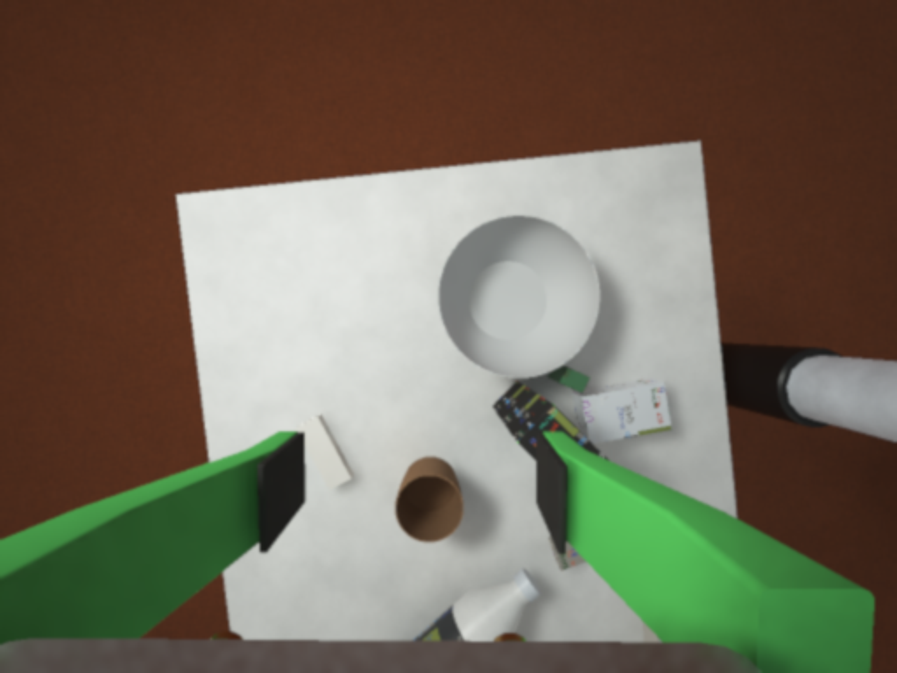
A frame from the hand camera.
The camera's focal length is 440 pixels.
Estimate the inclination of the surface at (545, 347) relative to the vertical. 33 deg
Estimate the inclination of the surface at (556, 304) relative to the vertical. 44 deg
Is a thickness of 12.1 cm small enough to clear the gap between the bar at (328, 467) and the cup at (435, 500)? No
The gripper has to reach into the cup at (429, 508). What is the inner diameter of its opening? 6.5 cm
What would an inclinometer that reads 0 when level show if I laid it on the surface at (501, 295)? 0 deg
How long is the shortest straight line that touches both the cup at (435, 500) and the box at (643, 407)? 14.5 cm
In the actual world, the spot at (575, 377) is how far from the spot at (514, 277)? 13.0 cm
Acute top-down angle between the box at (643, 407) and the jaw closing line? 10 deg
